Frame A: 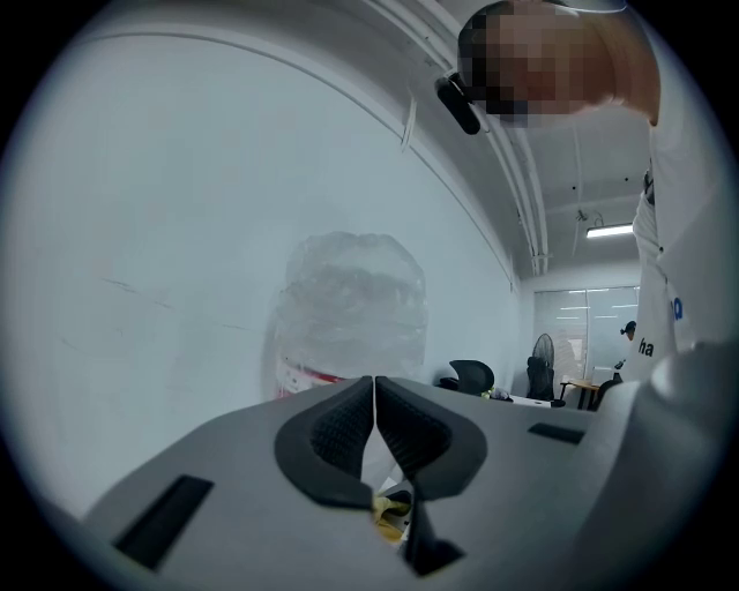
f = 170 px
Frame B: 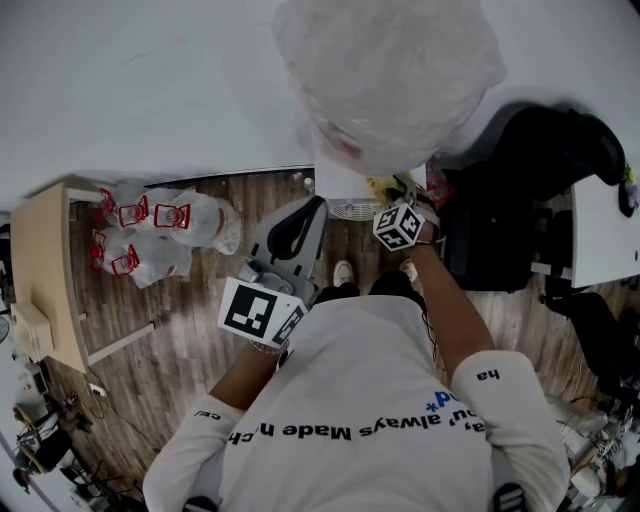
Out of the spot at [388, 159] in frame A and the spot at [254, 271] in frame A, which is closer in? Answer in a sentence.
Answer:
That would be the spot at [254, 271] in frame A.
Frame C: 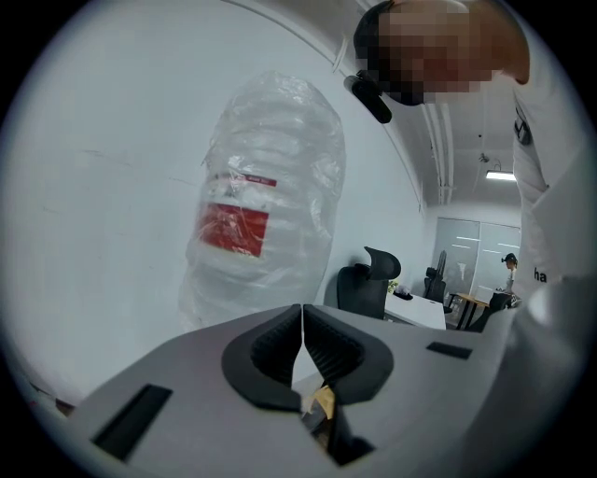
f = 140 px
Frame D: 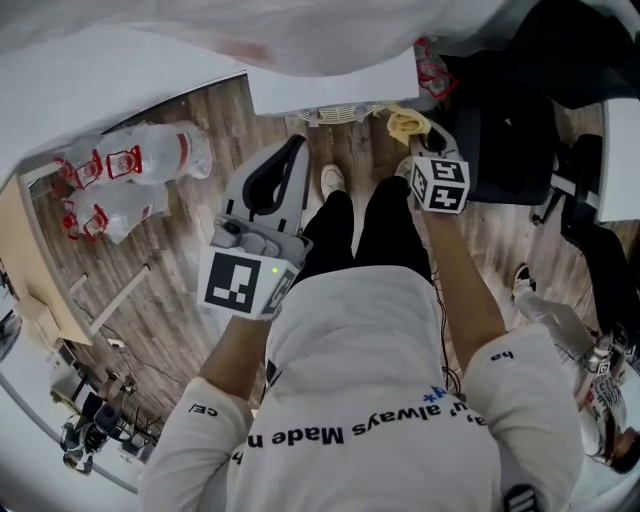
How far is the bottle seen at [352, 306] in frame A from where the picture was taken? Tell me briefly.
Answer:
Approximately 0.198 metres.
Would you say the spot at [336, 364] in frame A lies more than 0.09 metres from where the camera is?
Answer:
yes
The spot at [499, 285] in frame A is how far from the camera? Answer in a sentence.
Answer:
That's 1.676 metres.
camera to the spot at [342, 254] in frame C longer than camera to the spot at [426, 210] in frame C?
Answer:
no
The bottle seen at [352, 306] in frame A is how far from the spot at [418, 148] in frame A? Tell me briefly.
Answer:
1.061 metres or so.
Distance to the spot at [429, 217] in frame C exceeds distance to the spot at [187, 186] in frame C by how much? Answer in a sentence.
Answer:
The spot at [429, 217] in frame C is farther by 2.732 metres.
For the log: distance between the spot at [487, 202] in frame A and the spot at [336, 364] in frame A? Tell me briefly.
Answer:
Around 2.370 metres, point to point.
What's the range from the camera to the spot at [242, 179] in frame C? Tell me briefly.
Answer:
Maybe 0.155 metres.
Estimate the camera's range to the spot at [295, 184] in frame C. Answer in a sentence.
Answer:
The depth is 0.166 metres.
